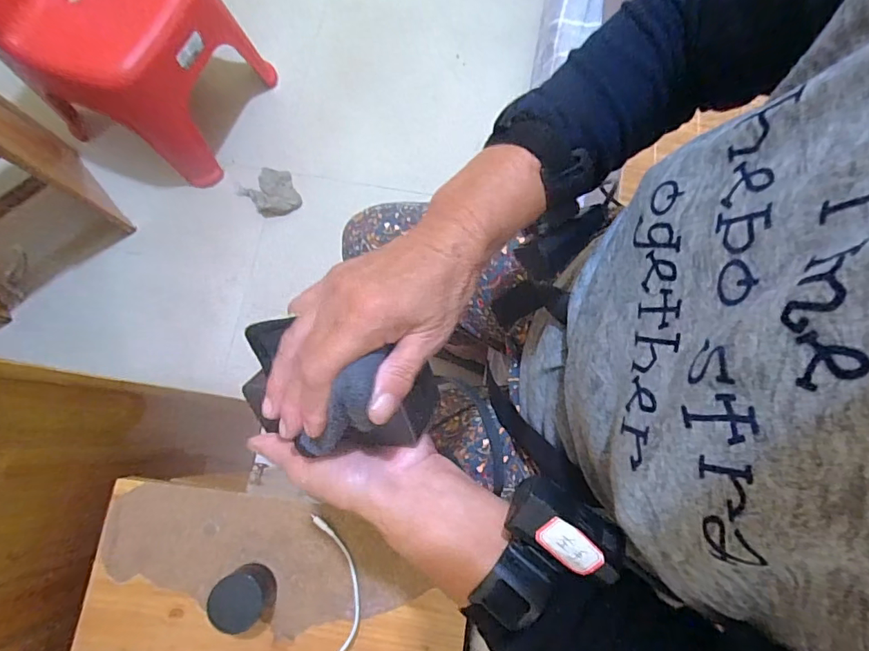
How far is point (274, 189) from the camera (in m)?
1.141
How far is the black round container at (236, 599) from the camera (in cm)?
48.5
